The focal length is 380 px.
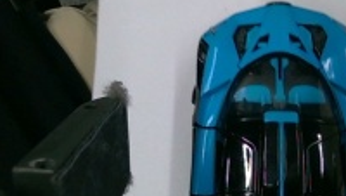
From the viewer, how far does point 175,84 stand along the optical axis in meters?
0.175

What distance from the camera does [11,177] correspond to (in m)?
0.231

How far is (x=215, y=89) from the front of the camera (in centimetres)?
14.3

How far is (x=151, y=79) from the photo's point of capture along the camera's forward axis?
0.179 metres

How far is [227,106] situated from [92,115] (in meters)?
0.066

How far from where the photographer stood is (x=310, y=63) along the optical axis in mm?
139

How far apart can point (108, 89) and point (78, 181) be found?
0.371ft

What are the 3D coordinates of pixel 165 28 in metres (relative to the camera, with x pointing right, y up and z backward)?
(-0.003, 0.034, -0.189)

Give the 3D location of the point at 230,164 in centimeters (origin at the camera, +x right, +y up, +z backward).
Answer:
(2.0, -2.2, -12.5)

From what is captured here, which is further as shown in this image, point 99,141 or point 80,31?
point 80,31

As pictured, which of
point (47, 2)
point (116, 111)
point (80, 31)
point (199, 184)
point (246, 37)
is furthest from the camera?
point (47, 2)

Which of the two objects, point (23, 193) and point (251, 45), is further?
point (251, 45)

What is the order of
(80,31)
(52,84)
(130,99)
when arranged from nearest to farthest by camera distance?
(130,99) < (52,84) < (80,31)

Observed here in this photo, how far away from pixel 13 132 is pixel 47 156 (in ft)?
0.619

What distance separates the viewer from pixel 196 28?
0.185 meters

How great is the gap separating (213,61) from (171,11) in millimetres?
55

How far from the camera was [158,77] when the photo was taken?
0.586 feet

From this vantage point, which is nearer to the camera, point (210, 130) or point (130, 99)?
point (210, 130)

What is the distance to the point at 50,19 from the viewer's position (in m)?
0.336

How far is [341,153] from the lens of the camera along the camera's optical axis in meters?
0.122

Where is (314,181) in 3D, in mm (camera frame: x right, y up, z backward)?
(45, -27, -116)

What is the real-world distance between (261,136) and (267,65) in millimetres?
32

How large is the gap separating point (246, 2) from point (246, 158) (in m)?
0.091
